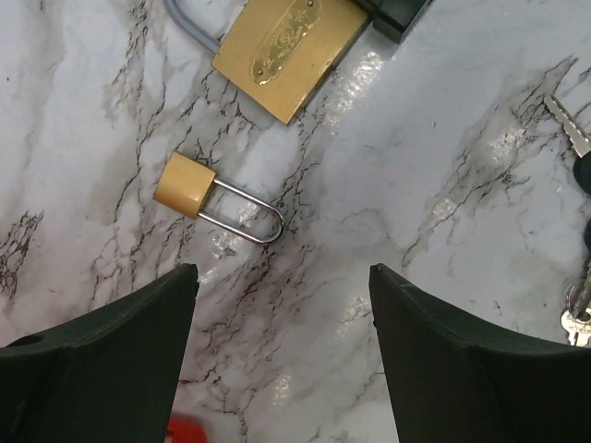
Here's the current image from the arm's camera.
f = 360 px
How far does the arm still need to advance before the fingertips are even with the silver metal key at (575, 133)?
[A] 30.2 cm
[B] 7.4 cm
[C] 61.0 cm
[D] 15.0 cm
B

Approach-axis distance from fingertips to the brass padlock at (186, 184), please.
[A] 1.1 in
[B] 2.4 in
B

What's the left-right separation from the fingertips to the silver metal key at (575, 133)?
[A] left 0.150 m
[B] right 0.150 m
B

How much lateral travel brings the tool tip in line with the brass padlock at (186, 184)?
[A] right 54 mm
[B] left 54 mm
B

